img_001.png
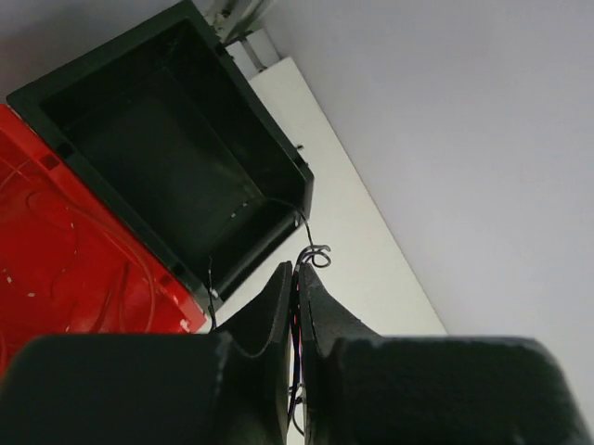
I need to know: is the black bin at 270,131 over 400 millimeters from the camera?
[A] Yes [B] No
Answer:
[B]
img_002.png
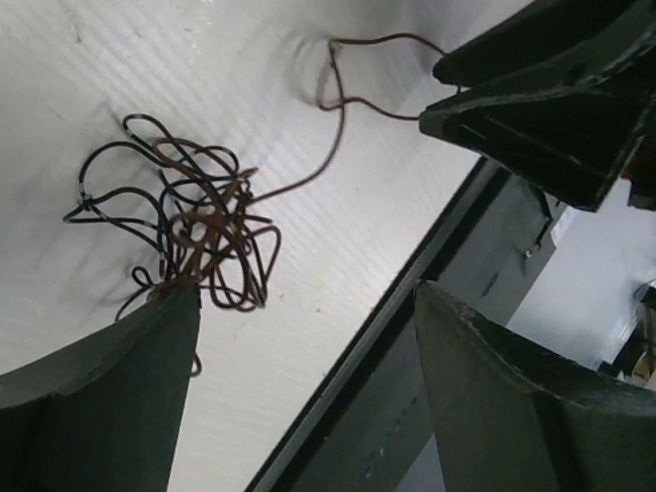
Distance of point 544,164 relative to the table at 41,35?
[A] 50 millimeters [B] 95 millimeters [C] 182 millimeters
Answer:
[C]
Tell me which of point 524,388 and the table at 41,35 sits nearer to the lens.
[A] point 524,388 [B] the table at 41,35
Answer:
[A]
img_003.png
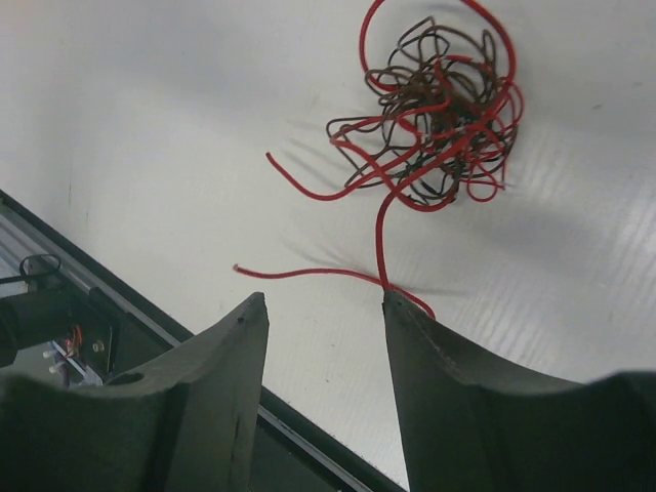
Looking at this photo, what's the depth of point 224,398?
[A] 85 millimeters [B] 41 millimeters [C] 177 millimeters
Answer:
[A]
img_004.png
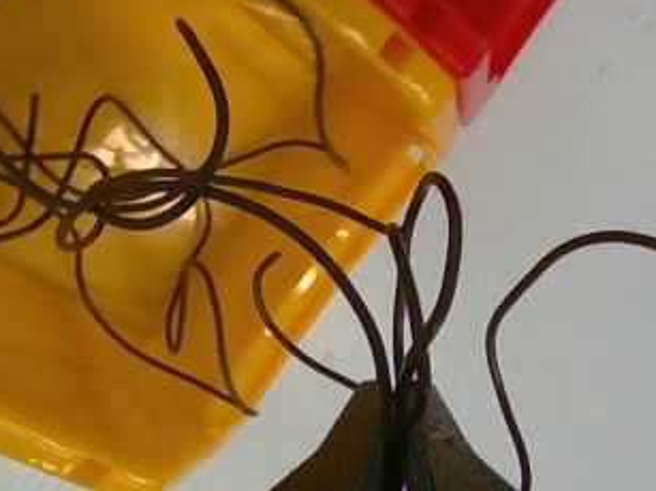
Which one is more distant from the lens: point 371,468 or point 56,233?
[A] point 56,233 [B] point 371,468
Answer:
[A]
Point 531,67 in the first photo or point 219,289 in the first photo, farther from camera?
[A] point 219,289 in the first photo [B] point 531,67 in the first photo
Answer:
[A]
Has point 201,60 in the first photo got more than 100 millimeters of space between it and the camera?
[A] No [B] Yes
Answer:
[B]
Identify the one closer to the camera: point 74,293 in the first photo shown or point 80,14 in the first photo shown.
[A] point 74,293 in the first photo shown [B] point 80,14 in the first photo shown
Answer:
[B]
